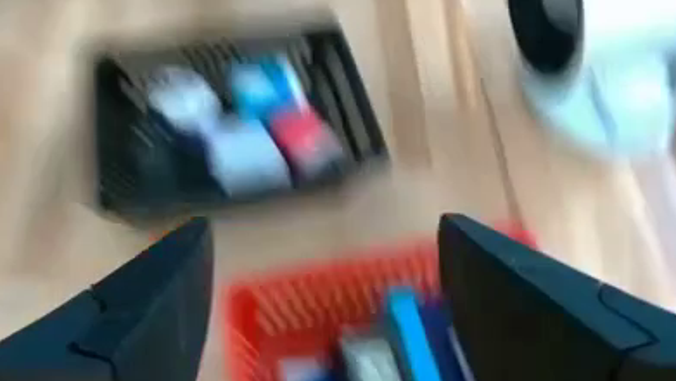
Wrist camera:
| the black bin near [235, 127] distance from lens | 325 mm |
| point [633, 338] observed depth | 66 mm |
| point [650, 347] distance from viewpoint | 64 mm |
